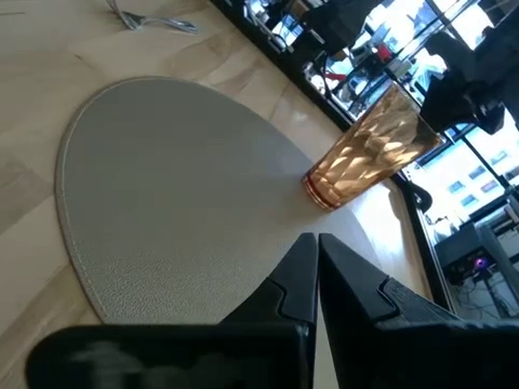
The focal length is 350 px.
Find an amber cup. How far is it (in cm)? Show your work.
Position in the image: (390, 136)
Opposite edges: (322, 206), (419, 109)
Size in pixels = √((419 - 322)² + (206 - 109)²) = 137 px
True size ≈ 16.0 cm
Depth = focal length × true size / size in pixels = 350 × 16.0 / 137 = 40.9 cm
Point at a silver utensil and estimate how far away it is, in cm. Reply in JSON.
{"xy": [135, 21], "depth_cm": 39.8}
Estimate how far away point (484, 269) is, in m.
3.357
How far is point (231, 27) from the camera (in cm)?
63.9
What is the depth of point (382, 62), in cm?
404.1
